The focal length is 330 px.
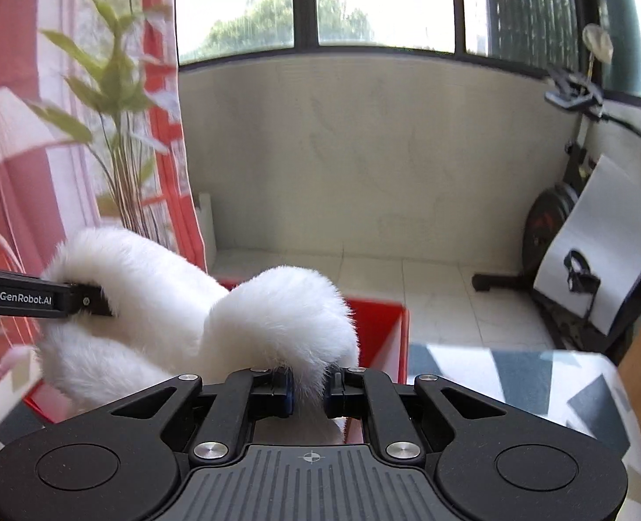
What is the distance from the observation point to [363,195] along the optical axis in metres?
1.53

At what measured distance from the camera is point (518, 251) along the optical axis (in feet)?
4.90

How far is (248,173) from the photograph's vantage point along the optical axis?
1564 mm

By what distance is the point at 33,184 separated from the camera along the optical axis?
37.6cm

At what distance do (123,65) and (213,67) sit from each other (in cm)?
98.1

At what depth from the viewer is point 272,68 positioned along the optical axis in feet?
4.24

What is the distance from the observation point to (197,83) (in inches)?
53.71

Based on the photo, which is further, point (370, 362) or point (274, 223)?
point (274, 223)

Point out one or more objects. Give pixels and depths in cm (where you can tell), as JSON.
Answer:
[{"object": "red patterned curtain", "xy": [16, 169]}, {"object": "red box", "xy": [380, 331], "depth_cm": 31.7}, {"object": "white fur", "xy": [279, 318]}]

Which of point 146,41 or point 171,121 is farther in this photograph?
point 171,121

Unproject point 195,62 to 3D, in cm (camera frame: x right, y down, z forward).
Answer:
(-63.2, -103.6, 138.6)

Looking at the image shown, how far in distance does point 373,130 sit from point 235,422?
146.5cm

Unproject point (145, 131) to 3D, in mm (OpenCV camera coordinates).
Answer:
(-386, -293, 615)

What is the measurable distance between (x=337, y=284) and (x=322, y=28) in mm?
1246

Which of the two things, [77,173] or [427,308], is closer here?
[77,173]

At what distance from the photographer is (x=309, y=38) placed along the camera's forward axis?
1.32m

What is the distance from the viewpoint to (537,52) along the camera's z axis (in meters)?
1.12

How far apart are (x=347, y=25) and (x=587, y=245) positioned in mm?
1370
